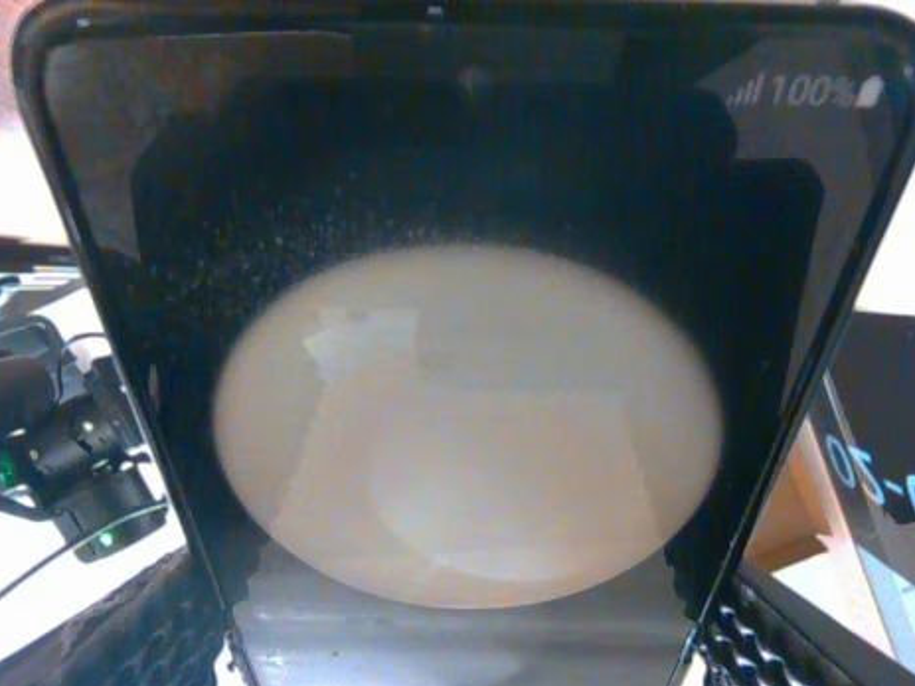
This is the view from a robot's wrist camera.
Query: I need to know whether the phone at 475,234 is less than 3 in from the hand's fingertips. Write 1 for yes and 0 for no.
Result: 1
